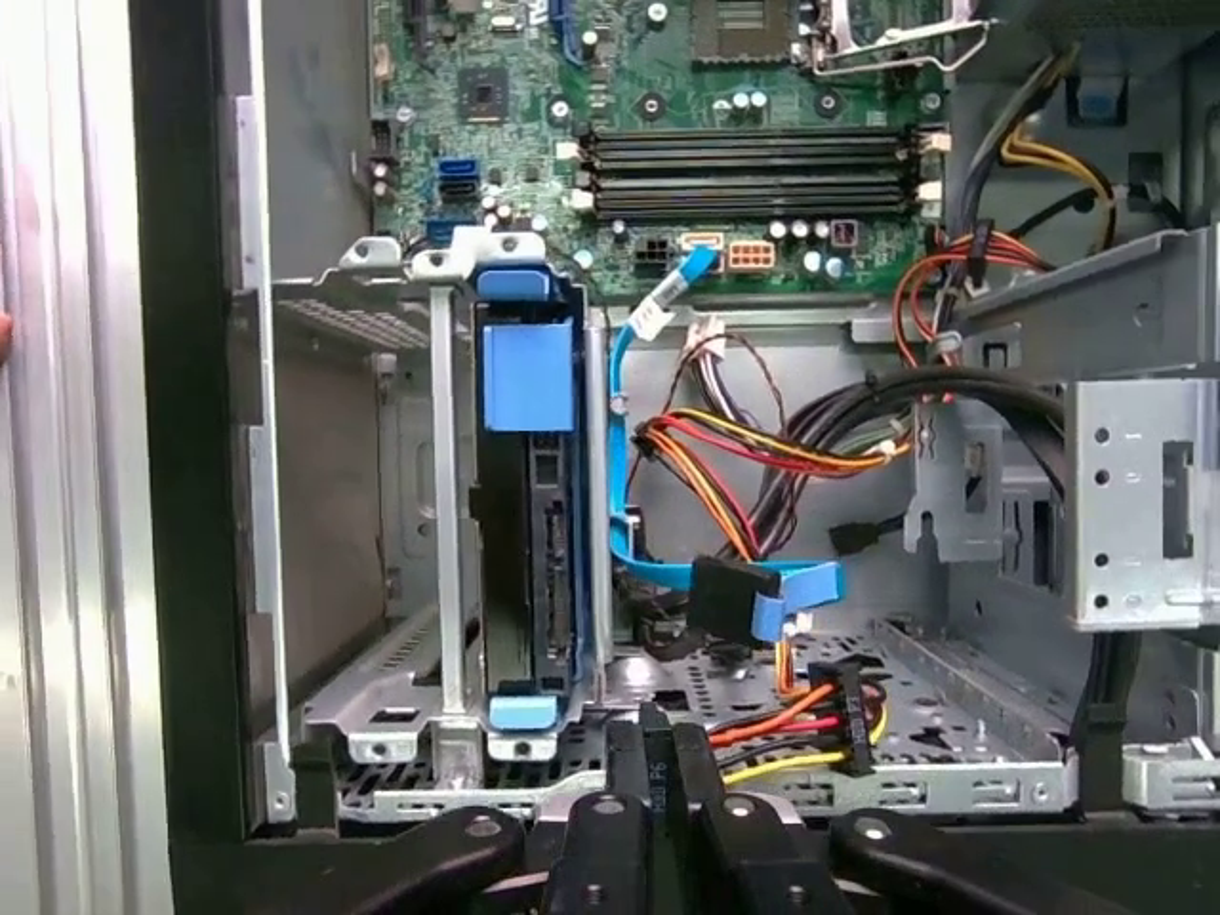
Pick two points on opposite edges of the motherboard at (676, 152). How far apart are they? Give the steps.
Physical size ≈ 23.0 cm
Edge pixels: (372, 152), (935, 152)
Apparent size = 935 - 372 = 563 px
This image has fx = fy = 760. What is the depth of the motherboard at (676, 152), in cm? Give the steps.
Depth = focal length * physical size / apparent size = 760 * 23.0 / 563 = 31.0 cm
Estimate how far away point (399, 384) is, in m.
0.34
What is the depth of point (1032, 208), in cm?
32.7
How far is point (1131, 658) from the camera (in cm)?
19.5
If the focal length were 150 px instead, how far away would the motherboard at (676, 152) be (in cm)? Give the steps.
Depth = focal length * physical size / apparent size = 150 * 23.0 / 563 = 6.1 cm
